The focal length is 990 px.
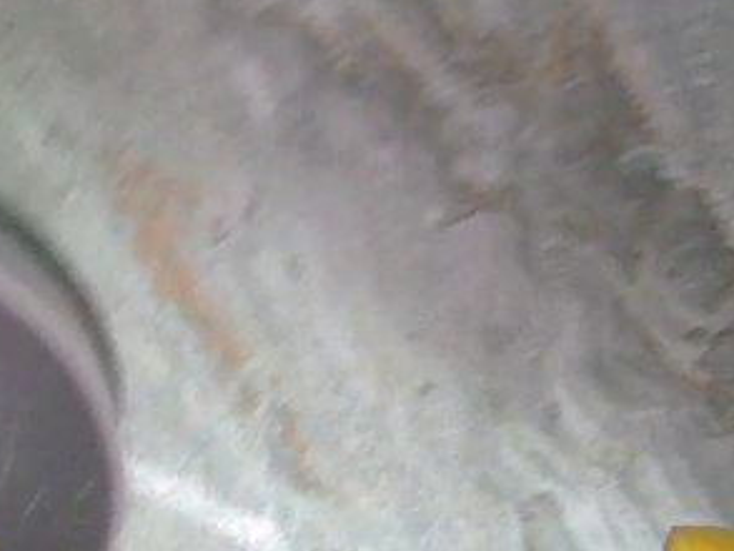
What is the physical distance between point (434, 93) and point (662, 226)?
0.09 meters

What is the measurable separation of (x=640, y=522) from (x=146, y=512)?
0.564 feet

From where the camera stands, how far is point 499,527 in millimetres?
327

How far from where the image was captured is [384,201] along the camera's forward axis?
266mm

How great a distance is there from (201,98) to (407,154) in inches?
2.28

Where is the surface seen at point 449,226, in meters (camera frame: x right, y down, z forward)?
(0.023, -0.014, 0.276)

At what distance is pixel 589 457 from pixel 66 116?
0.656ft

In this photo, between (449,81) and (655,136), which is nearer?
(449,81)

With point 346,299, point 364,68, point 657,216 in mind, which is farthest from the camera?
point 657,216

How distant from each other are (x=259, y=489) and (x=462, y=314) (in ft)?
0.26

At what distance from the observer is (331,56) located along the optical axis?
245 millimetres

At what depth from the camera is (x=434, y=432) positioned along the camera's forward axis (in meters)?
0.30

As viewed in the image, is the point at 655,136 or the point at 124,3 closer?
the point at 124,3

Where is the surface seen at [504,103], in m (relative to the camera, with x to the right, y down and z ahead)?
(0.037, -0.047, 0.267)

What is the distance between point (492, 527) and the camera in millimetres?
326

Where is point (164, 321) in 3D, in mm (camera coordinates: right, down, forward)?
(-53, 12, 257)

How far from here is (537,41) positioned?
26.3 cm

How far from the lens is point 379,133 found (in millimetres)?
257

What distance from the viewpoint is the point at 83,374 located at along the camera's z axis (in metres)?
0.17

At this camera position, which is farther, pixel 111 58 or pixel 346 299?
pixel 346 299

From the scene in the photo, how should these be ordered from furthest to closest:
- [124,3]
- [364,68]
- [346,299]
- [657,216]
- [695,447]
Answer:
[695,447], [657,216], [346,299], [364,68], [124,3]

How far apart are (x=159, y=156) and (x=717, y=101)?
16.4 cm

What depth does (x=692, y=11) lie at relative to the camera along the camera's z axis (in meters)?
0.28
